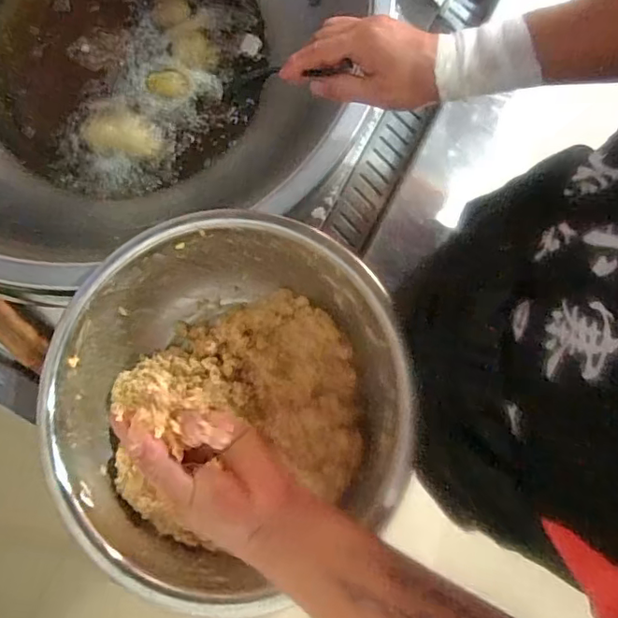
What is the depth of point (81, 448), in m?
0.520
